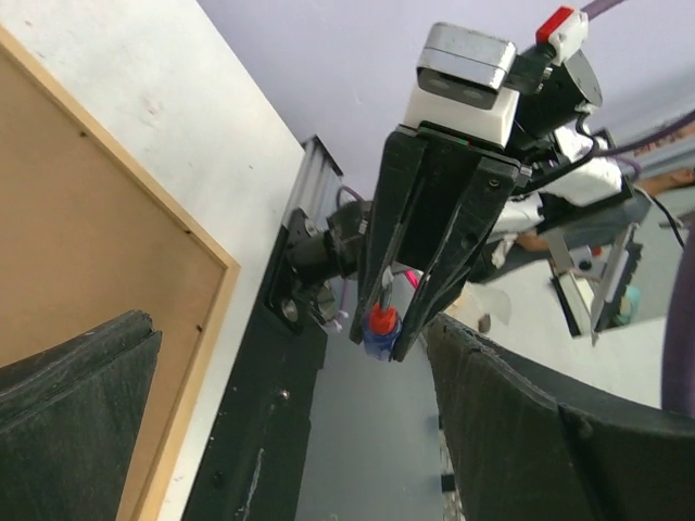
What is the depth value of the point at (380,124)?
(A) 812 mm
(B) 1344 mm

(A)

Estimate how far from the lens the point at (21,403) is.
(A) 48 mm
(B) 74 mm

(B)

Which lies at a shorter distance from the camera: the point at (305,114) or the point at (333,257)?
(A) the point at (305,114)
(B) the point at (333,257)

(B)

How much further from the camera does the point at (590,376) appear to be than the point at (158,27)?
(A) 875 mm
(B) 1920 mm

(B)

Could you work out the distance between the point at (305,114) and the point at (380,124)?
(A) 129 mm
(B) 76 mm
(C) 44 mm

(A)

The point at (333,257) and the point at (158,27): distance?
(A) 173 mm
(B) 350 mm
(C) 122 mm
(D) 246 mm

(B)

